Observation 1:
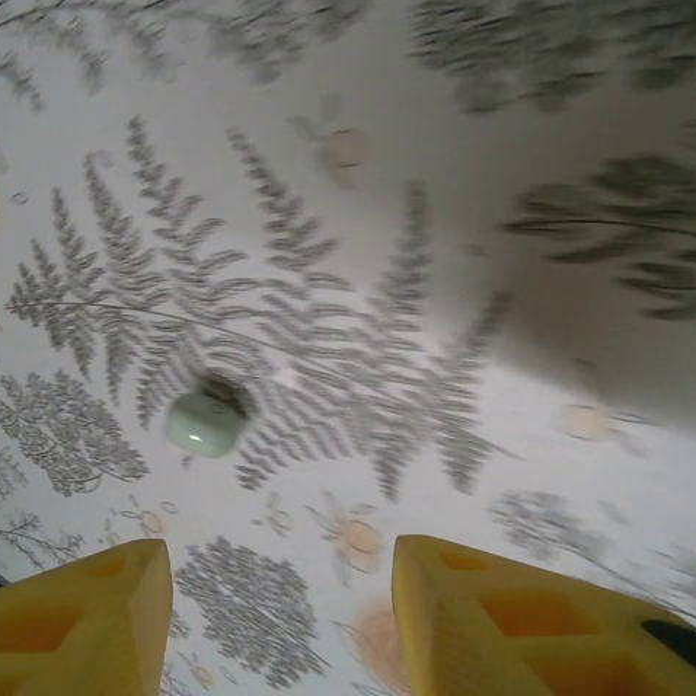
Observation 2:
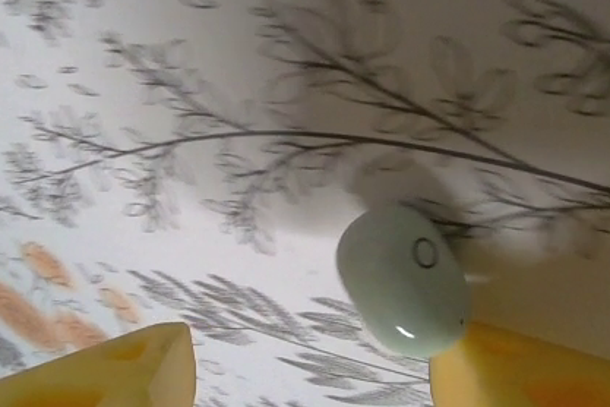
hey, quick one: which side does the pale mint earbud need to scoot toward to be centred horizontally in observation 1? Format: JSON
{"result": "right"}

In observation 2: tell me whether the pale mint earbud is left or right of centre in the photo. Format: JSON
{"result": "right"}

